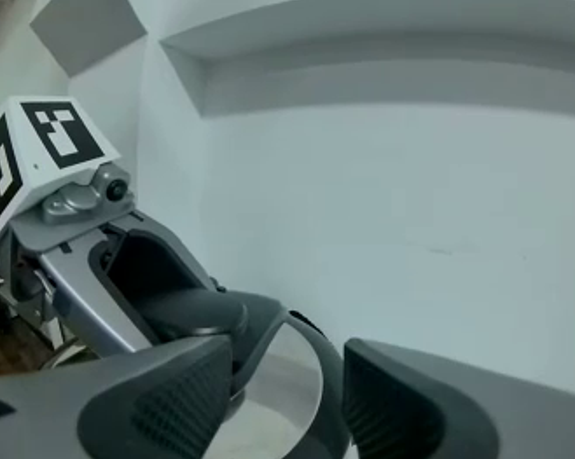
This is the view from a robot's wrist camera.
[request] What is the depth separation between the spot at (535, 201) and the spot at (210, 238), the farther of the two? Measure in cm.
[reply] 27.8 cm more distance.
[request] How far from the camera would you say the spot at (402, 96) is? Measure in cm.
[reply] About 45.1 cm from the camera.
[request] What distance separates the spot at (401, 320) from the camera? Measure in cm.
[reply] 51.4 cm, roughly.
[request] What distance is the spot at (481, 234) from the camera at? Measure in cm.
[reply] Depth: 43.5 cm.
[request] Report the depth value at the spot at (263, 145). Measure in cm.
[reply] 57.5 cm, roughly.
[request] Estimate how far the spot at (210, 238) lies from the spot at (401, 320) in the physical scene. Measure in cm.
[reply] Somewhere around 48.8 cm.
